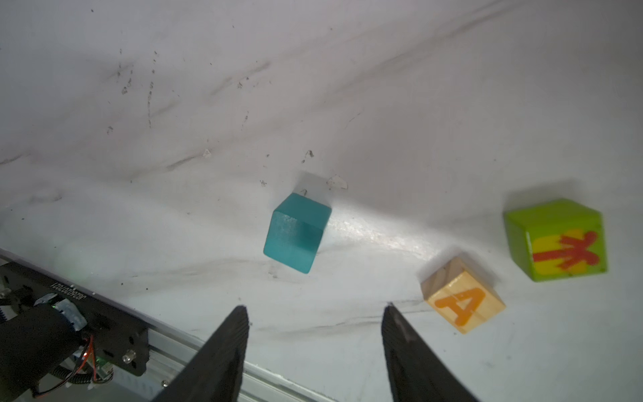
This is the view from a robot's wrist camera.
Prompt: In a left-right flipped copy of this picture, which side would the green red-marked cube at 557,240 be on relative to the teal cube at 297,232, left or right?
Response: left

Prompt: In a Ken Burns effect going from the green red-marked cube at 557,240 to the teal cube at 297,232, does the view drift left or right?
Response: left

